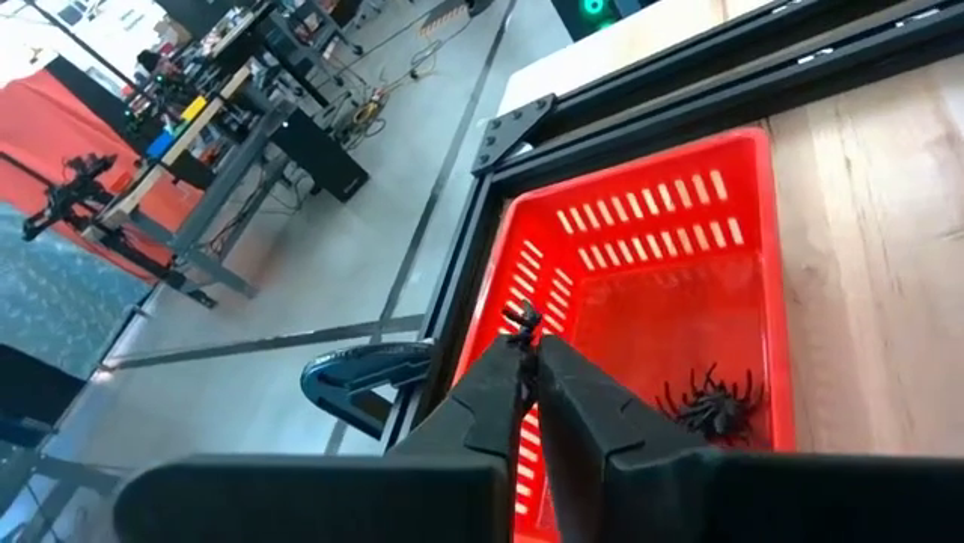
As the camera sees it, are both 'the gripper isn't right of the black spider' and 'the black spider isn't left of the gripper' true?
A. no
B. yes
B.
To look directly at the black spider, should a person facing the camera head-on turn left or right?
A. left
B. right
A.
